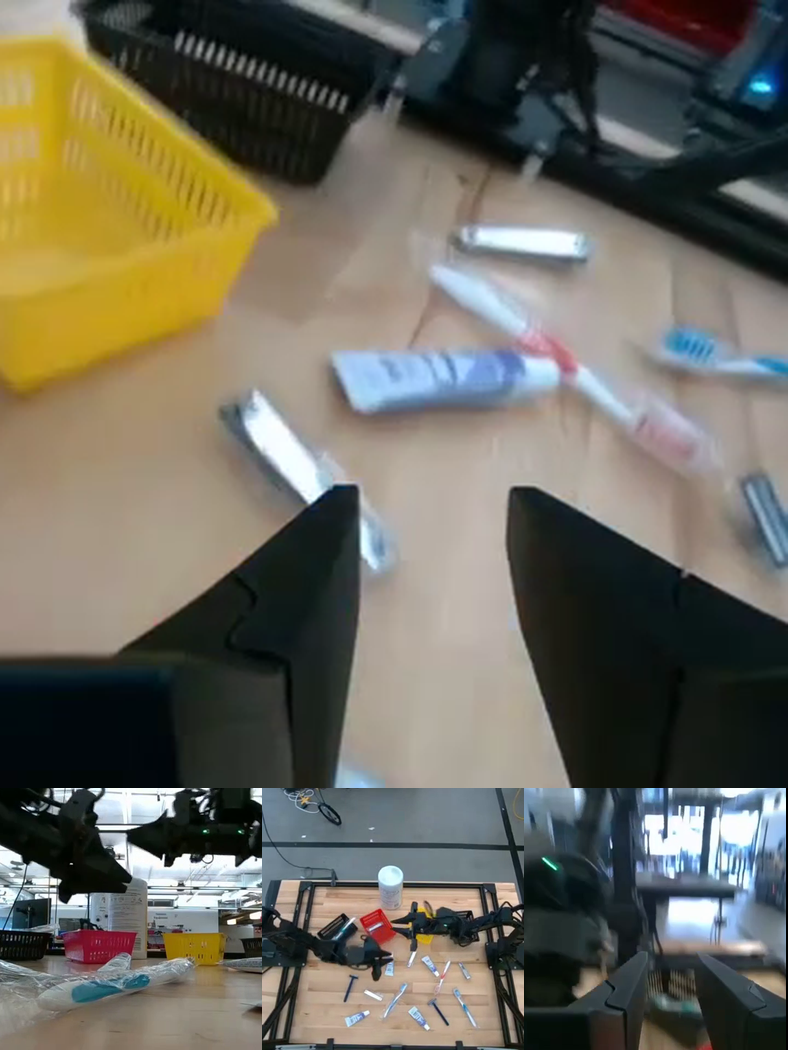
Q: how much further forward from the gripper tips to the white-blue toothpaste tube located at (438, 377)
In mm, please. Return JSON.
A: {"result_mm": 183}
Q: Determine whether the small silvery tube located at (296, 465) is within 100 mm of the end-effector fingertips. Return JSON.
A: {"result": false}
